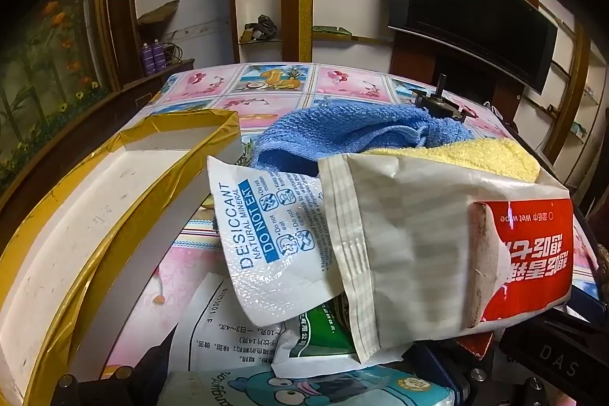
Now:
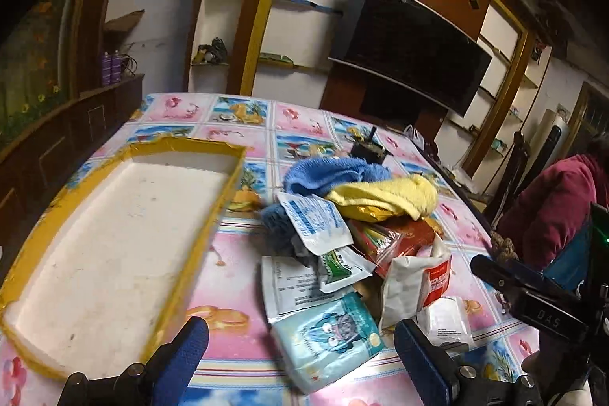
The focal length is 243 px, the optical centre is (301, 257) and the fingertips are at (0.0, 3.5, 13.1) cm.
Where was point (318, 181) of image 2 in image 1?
[342, 149]
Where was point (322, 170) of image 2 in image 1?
[346, 126]
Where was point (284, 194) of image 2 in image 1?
[238, 169]
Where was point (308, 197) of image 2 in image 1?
[288, 174]
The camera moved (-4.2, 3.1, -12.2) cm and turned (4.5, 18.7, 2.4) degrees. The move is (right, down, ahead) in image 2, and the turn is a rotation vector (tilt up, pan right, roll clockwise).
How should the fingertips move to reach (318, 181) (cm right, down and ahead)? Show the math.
Same point in image 1: (342, 149)
Lens distortion: small
Without the rotation = (342, 149) rotated by (-4.5, -18.7, -2.4) degrees = (258, 171)
Shift in x = 258 - 318 = -60 px
Pixels from centre = 258 - 301 = -43 px
Depth = (focal length * move right - pixels from centre * move ahead) / shift = (243 * (-4.2) - (-43) * (-12.2)) / (-60) = (-1020.6 - 524.6) / (-60) = -1545.2 / (-60) = 25.8 cm
Right of the camera: about 1.9 cm
Down from the camera: about -8.3 cm
Offset = (right, down, depth) - fingertips = (1.9, -8.3, 25.8) - (0.0, 3.5, 13.1) = (1.9, -11.8, 12.7) cm
Between the fingers? no
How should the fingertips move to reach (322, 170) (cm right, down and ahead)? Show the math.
Same point in image 1: (346, 126)
Lens distortion: large, but it has little effect on this depth
Without the rotation = (346, 126) rotated by (-4.5, -18.7, -2.4) degrees = (261, 150)
Shift in x = 261 - 322 = -61 px
Pixels from centre = 261 - 301 = -40 px
Depth = (focal length * move right - pixels from centre * move ahead) / shift = (243 * (-4.2) - (-40) * (-12.2)) / (-61) = (-1020.6 - 488) / (-61) = -1508.6 / (-61) = 24.7 cm
Right of the camera: about 2.3 cm
Down from the camera: about -9.3 cm
Offset = (right, down, depth) - fingertips = (2.3, -9.3, 24.7) - (0.0, 3.5, 13.1) = (2.3, -12.8, 11.6) cm
Between the fingers? no
